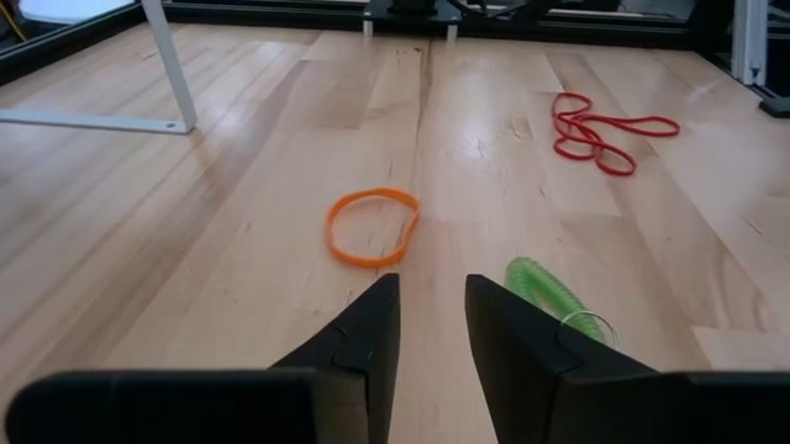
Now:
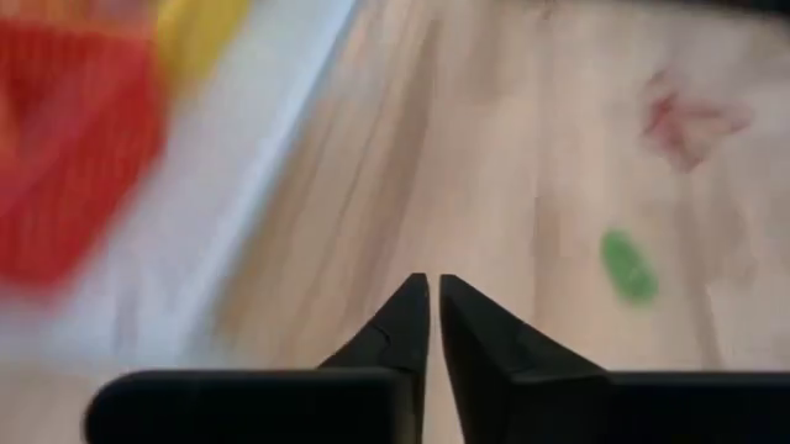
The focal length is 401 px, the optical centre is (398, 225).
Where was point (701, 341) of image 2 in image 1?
hidden
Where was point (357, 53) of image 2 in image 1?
[191, 90]
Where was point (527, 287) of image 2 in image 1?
hidden
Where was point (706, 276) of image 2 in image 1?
[677, 307]
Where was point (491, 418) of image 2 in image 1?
on the gripper
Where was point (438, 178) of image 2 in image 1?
[249, 206]
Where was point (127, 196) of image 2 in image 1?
out of view
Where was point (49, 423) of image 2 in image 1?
out of view
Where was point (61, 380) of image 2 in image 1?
out of view
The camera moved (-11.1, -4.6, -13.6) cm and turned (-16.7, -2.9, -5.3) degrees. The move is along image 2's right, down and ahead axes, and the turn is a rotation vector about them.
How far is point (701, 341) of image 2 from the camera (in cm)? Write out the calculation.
Same point in image 1: hidden, so can't triangulate
Depth by eye ≈ 29.6 cm
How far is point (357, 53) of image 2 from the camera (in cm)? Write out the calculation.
Same point in image 1: (191, 90)
Lens distortion: small
Corrected for the turn = (191, 90) rotated by (16.7, 2.9, 5.3) degrees = (205, -75)
Disparity in x = 205 - 357 = -152 px
Pixels from centre = 205 - 398 = -193 px
Depth = (focal length * move right - pixels from centre * move ahead) / disparity = (401 * (-11.1) - (-193) * (-13.6)) / (-152) = (-4451.1 - 2624.8) / (-152) = -7075.9 / (-152) = 46.6 cm
